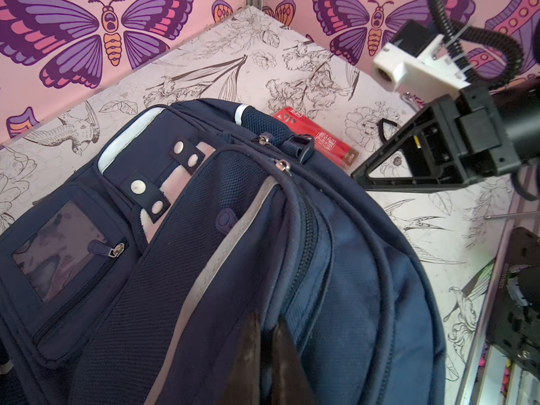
<question>Tell me how far into the scene the point at (307, 287) sits, measured from the camera. No need to be exact. Answer in a sentence.</question>
<answer>The photo places the point at (307, 287) at a depth of 4 inches.</answer>
<question>Estimate the distance between the camera and the point at (254, 313). No need to be exact. Answer in a sentence.</question>
<answer>In this image, the depth of the point at (254, 313) is roughly 3 inches.</answer>
<question>Which is the more faraway one, the point at (93, 170) or the point at (237, 284)? Answer in a sentence.</question>
<answer>Of the point at (93, 170) and the point at (237, 284), the one sitting further away is the point at (93, 170).</answer>
<question>Find the distance between the point at (93, 170) and the point at (237, 284). No need to be exact. Answer in a sentence.</question>
<answer>distance from the point at (93, 170) to the point at (237, 284) is roughly 11 inches</answer>
<question>Which is further off, the point at (360, 352) or the point at (500, 353)? Answer in a sentence.</question>
<answer>Of the two, the point at (360, 352) and the point at (500, 353), the farther is the point at (500, 353).</answer>
<question>depth of the point at (307, 132)
No need to be exact. Answer in a sentence.</question>
<answer>The point at (307, 132) lies at roughly 16 inches from the camera.</answer>
<question>Kindly provide the distance between the point at (254, 313) and the point at (307, 132). No need to be exact. Answer in a sentence.</question>
<answer>From the point at (254, 313) to the point at (307, 132) it is 14 inches.</answer>
